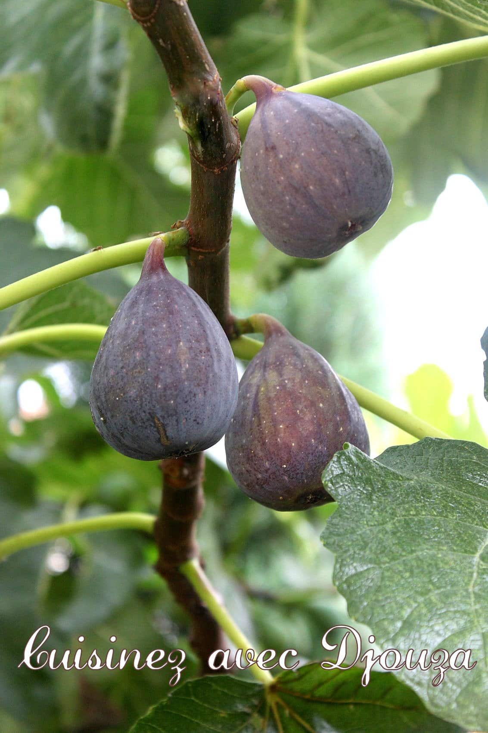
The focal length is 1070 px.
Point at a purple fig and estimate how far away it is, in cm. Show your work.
Location: (162, 371)
Edge pixels: (160, 239), (162, 456)
Span in pixels = √((162 - 160)² + (456 - 239)²) = 217 px
True span ≈ 6.9 cm
Distance = focal length × true span / span in pixels = 1070 × 6.9 / 217 = 34.0 cm
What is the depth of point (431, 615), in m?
0.322
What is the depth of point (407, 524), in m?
0.343
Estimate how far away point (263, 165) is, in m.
0.352
